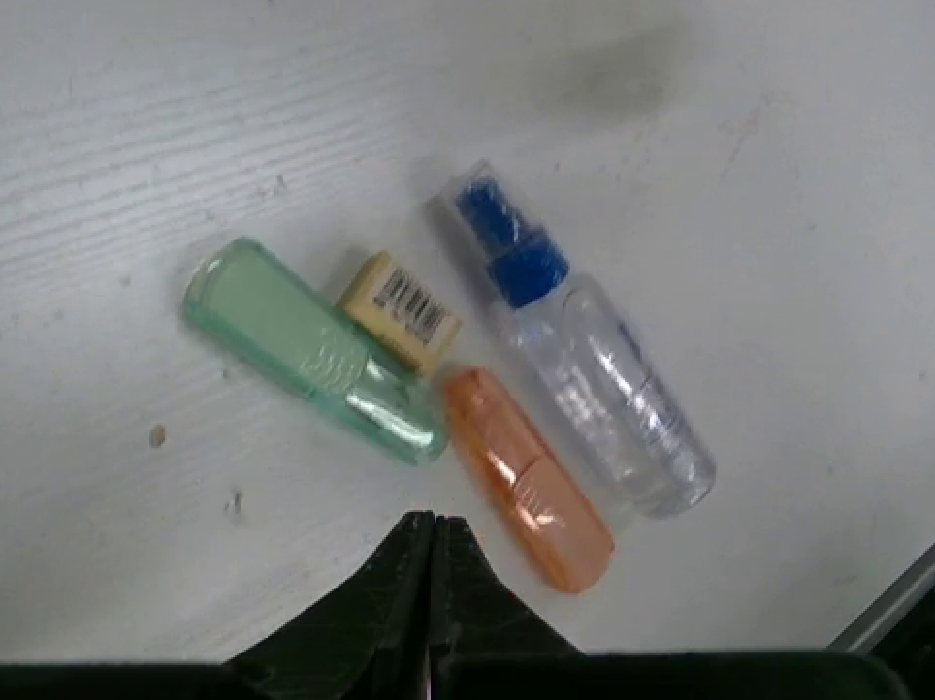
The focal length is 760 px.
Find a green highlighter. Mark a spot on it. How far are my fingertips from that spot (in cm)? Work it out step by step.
Where the fingertips would meet: at (429, 530), depth ≈ 14.9 cm
Green highlighter: at (245, 299), depth ≈ 19.6 cm
Forward = object depth − fingertip depth = 19.6 − 14.9 = 4.7 cm
Right of the fingertips ≈ -5.0 cm
Down from the fingertips ≈ -5.4 cm
Distance = √(forward² + right² + down²) = √(4.7² + (-5.0)² + (-5.4)²) = 8.7 cm
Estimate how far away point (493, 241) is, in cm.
22.9
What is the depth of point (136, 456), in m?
0.195
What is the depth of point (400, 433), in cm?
22.2
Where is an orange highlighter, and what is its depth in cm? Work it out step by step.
Pixel: (555, 522)
Opposite edges: (494, 501), (556, 458)
Apparent span = √((556 − 494)² + (501 − 458)²) = 75 px
True span ≈ 2.5 cm
Depth = focal length × true span ÷ apparent span = 760 × 2.5 ÷ 75 = 25.3 cm
